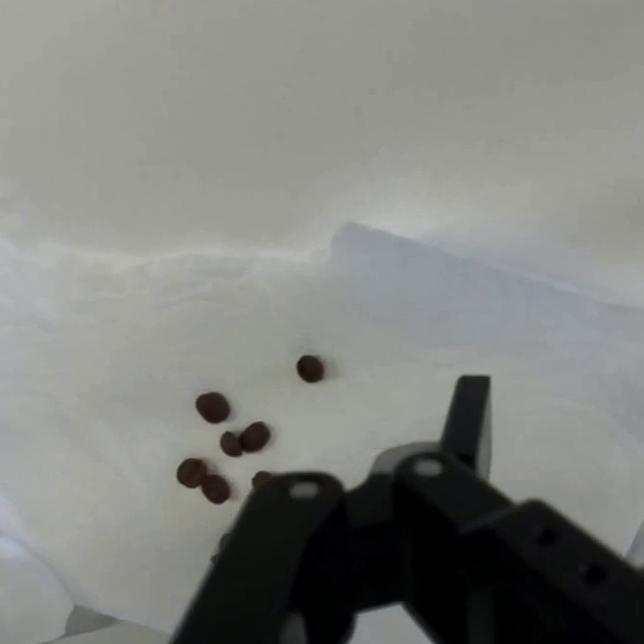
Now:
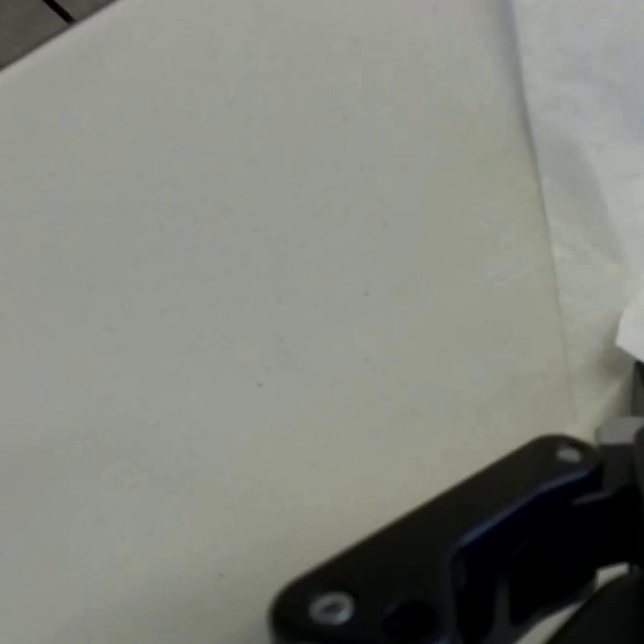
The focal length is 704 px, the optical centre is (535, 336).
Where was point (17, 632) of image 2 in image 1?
out of view
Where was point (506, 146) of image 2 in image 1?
out of view
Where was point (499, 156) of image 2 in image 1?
out of view
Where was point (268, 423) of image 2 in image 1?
out of view
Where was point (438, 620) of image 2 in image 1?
on the gripper
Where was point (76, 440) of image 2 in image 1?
out of view
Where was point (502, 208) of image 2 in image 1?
out of view
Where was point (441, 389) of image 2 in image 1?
out of view
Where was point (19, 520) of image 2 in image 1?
out of view
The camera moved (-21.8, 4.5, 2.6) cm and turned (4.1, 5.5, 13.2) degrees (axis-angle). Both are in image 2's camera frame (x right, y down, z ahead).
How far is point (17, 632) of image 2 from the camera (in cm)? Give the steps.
Same point in image 1: out of view, so can't triangulate
Depth ~ 18.7 cm
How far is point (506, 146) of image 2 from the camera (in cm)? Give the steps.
Same point in image 1: out of view, so can't triangulate
Depth ~ 15.4 cm
